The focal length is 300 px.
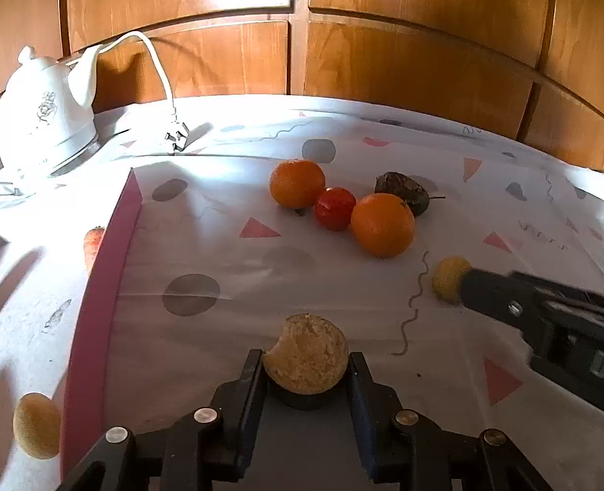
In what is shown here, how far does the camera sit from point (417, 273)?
0.569 feet

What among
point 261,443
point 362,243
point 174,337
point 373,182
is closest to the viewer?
point 261,443

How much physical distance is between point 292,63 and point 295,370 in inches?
15.75

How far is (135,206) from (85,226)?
0.155 feet

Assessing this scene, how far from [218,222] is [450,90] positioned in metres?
0.389

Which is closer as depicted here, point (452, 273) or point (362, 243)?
point (452, 273)

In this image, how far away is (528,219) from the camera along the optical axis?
0.243m

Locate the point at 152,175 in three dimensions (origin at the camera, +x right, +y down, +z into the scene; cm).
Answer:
(-13.2, -6.6, 23.8)

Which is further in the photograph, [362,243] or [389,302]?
[362,243]

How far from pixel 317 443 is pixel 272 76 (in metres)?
0.420

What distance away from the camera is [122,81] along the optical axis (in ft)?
1.149

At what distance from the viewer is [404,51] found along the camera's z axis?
1.099ft

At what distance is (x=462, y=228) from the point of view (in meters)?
0.216

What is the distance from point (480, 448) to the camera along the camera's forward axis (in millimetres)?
56

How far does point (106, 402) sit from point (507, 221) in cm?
32.3

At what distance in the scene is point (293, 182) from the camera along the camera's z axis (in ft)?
0.641

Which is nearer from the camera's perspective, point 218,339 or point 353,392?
point 353,392

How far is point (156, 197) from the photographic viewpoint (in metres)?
0.215

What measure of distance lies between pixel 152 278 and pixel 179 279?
17 millimetres

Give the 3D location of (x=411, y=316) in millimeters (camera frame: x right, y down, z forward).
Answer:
(58, 36, 146)

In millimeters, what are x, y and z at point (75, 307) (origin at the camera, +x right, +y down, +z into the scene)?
(-128, 30, 130)

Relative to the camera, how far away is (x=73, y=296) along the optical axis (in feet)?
0.446

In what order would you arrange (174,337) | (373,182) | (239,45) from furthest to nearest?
1. (239,45)
2. (373,182)
3. (174,337)
